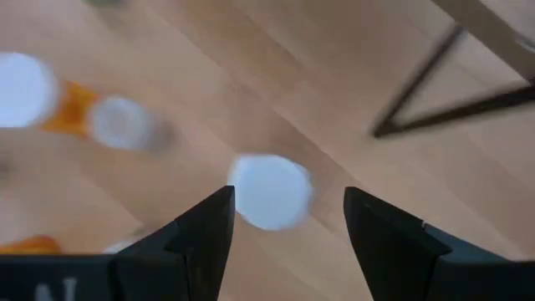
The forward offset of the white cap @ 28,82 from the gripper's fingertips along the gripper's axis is 6 centimetres.
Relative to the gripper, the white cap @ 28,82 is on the left.
